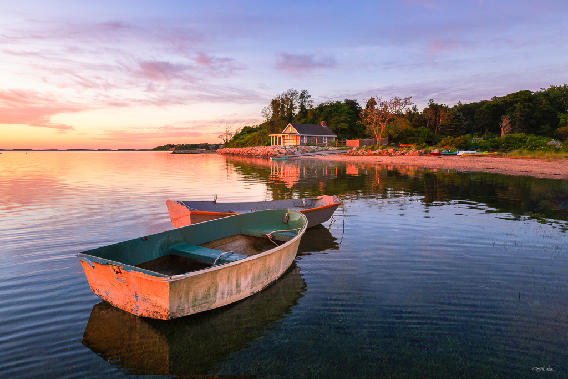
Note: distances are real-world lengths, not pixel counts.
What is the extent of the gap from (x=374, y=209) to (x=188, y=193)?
11.9m

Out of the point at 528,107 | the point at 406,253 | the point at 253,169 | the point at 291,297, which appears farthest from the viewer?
the point at 528,107

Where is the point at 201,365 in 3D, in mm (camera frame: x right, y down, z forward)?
(-1118, 2387, 4160)

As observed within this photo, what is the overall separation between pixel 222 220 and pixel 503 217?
452 inches

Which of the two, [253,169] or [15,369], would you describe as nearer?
[15,369]

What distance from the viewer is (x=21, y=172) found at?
36.2 metres

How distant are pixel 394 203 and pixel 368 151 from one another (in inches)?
1920

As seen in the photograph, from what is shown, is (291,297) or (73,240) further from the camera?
(73,240)

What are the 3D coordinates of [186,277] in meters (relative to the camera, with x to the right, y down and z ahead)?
(-1.42, 1.28, 4.47)

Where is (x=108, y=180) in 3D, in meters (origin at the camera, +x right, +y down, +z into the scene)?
(-15.94, -0.81, 27.83)

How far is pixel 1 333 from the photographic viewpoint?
4.78m

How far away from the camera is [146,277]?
4395 mm

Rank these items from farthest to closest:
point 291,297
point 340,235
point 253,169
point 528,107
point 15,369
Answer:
point 528,107, point 253,169, point 340,235, point 291,297, point 15,369

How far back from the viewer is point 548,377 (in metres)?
3.87

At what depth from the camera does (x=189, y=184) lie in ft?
82.5

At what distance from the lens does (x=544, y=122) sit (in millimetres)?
66812

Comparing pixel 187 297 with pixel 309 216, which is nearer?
pixel 187 297

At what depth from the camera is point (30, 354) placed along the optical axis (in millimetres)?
4340

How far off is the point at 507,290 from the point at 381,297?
8.63 feet

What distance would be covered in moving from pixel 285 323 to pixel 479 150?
177ft

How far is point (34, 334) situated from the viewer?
15.6 feet

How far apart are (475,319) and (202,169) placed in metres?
40.2

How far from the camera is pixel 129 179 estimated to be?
94.7 feet
